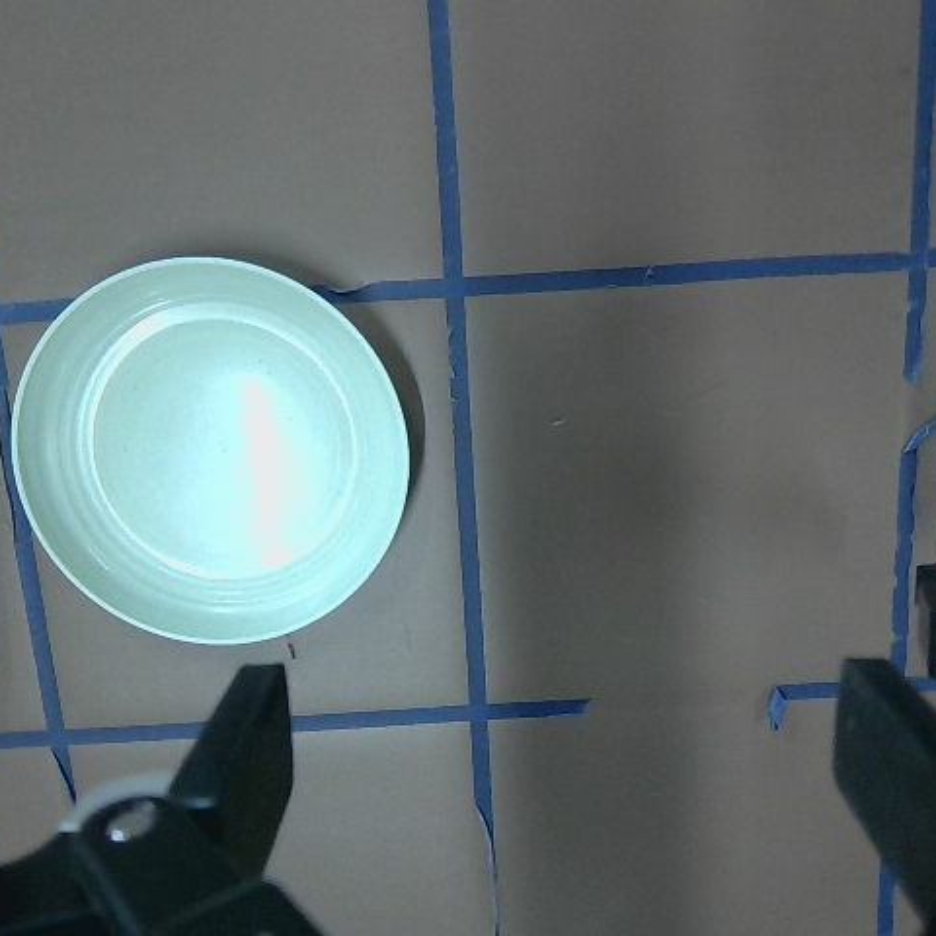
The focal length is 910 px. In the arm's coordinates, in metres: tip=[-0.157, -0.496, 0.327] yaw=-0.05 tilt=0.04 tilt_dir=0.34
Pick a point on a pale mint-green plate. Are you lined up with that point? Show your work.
Pale mint-green plate: pixel (213, 453)
Spot straight below the gripper: (507, 421)
Offset right in the image ≈ -0.154 m
Offset up in the image ≈ -0.014 m
Image right, in the arm's axes = (cos(yaw), sin(yaw)) = (cos(-0.05), sin(-0.05)) = (0.999, -0.050)
Image up, in the arm's axes = (-sin(yaw), cos(yaw)) = (0.050, 0.999)
Move = offset right × image right + offset up × image up = -0.154 × (0.999, -0.050) + (-0.014) × (0.050, 0.999) = (-0.155, -0.006) m
Target = tip + move = (-0.157, -0.496) + (-0.155, -0.006) = (-0.312, -0.502) m
Distance to move = √((-0.155)² + (-0.006)²) = 0.155 m
Lined up (within 0.02 m)? 0.155 ≥ 0.02, so no
